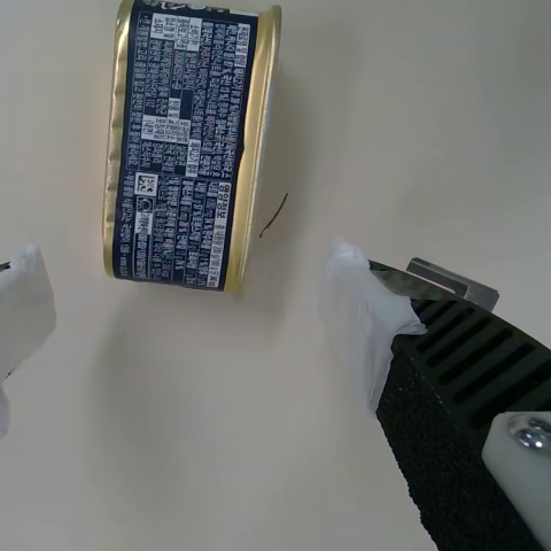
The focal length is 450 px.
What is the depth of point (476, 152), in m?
0.203
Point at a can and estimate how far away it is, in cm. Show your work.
Position in the image: (193, 66)
Edges: (107, 138), (262, 149)
Apparent size = sqrt((262 - 107)^2 + (149 - 138)^2) = 155 px
True size: about 5.0 cm
Depth = focal length * true size / apparent size = 450 * 5.0 / 155 = 14.5 cm
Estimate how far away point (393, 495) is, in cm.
24.5
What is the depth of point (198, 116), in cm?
14.1
